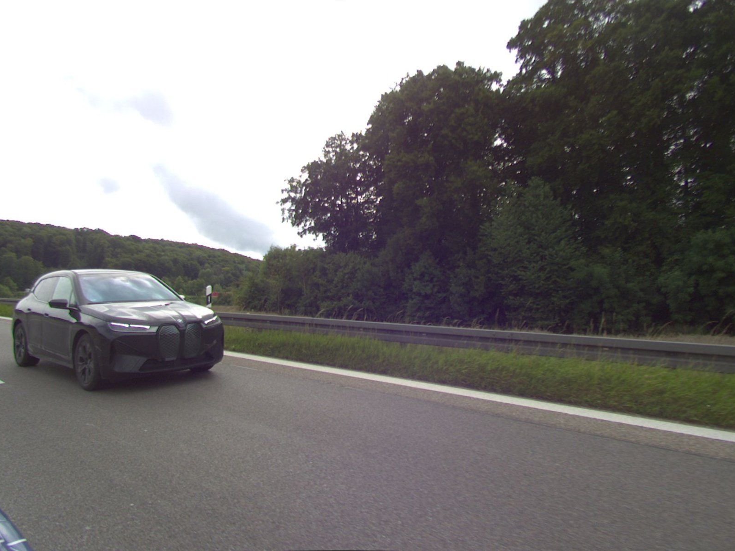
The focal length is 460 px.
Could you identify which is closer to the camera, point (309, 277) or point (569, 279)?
point (569, 279)

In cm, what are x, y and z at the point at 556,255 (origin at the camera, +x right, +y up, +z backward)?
(1705, 173, -4256)

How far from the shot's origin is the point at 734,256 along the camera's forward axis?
32.9 meters

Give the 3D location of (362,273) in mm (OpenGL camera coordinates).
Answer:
(-631, 169, -51641)

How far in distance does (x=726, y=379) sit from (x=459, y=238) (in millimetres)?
42979

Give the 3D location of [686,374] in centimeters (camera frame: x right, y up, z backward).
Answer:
(350, -106, -524)

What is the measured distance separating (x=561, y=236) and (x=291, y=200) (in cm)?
4137

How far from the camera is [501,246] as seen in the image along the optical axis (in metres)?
40.7

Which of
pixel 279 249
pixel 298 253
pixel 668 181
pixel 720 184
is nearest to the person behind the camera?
pixel 720 184

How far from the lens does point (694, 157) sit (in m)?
41.3

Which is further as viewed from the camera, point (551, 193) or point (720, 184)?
point (551, 193)

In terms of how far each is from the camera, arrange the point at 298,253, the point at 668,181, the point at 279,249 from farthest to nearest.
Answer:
the point at 279,249
the point at 298,253
the point at 668,181

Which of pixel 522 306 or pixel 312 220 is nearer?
pixel 522 306

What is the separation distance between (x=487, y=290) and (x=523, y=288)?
155 inches

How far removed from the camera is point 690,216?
40279 millimetres

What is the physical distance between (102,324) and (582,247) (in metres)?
43.8

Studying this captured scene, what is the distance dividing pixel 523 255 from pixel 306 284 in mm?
31321

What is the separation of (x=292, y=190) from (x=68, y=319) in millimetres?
61290

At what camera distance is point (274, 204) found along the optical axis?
228 ft

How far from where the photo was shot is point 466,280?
44.0m

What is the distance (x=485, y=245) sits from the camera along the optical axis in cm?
4544

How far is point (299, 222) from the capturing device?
227 feet

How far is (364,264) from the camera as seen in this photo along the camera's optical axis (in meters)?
55.1
